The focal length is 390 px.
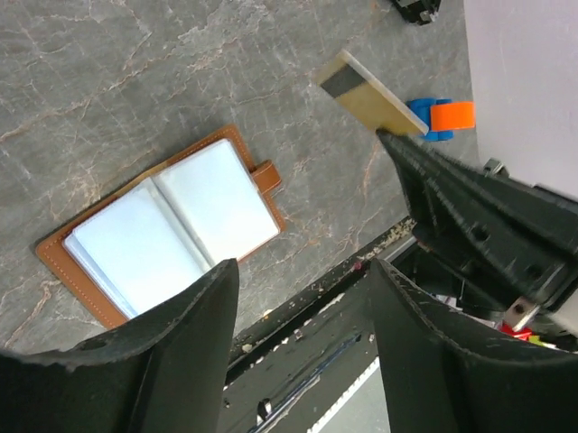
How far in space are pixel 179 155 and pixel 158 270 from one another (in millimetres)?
84

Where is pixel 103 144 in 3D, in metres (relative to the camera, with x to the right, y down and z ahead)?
(-0.123, -0.048, 0.266)

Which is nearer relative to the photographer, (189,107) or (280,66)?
(189,107)

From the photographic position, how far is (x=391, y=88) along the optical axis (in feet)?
1.593

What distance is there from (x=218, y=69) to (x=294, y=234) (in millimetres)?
166

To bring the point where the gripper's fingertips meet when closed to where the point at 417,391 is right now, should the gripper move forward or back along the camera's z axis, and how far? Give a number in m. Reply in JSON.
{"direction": "back", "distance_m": 0.065}

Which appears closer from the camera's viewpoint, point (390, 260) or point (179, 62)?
point (179, 62)

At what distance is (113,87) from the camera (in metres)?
0.268

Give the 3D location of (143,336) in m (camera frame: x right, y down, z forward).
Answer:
(-0.029, 0.024, 0.078)

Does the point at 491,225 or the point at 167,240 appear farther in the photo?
the point at 167,240

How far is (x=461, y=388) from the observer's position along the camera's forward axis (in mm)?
60

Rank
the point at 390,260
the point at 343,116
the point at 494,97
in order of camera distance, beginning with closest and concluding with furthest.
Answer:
the point at 343,116
the point at 390,260
the point at 494,97

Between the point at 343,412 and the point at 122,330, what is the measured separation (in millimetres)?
435

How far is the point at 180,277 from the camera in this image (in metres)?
0.299

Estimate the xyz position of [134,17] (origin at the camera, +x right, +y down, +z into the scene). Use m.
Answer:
(-0.106, -0.137, 0.274)

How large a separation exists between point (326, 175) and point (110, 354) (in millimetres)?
363

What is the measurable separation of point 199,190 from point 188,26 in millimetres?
127

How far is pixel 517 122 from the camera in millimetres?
652

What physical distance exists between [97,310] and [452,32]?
60.5 centimetres

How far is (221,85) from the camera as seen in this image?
0.324 meters

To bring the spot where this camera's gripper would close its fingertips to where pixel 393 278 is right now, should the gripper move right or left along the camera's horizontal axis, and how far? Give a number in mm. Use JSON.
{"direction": "right", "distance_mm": 25}

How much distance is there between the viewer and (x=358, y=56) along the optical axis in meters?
0.440

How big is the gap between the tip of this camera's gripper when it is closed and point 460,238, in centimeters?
13.4

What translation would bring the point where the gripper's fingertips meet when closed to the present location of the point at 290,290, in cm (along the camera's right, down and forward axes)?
(-0.4, 5.4, 23.9)

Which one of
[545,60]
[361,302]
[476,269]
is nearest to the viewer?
[476,269]

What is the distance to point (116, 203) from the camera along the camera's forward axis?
0.263 metres

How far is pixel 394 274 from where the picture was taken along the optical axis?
4.63 inches
